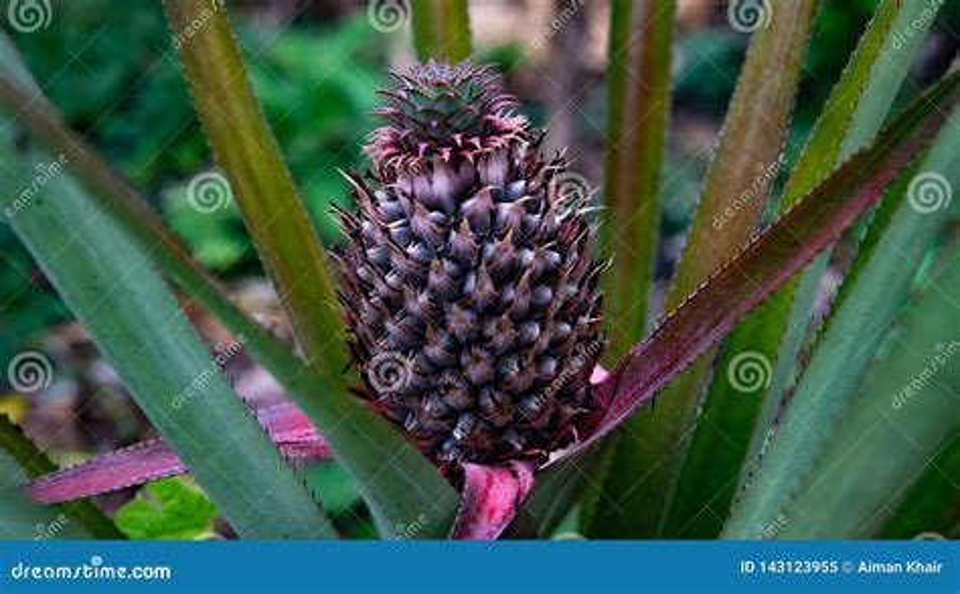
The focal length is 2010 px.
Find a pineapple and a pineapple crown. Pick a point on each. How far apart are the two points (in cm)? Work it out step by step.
Pineapple: pixel (466, 272), depth ~ 74.6 cm
Pineapple crown: pixel (444, 116), depth ~ 74.8 cm
Offset in the image plane ~ 5.9 cm
Depth offset = 74.8 - 74.6 = 0.2 cm
Total distance = sqrt(offset in the image plane**2 + depth offset**2) = sqrt(5.9**2 + 0.2**2) = 5.9 cm
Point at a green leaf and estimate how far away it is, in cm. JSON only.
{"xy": [169, 511], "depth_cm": 85.8}
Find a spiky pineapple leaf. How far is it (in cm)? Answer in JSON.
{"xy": [167, 461], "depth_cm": 76.7}
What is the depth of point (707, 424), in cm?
81.5
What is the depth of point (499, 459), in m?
0.766
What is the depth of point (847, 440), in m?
0.656
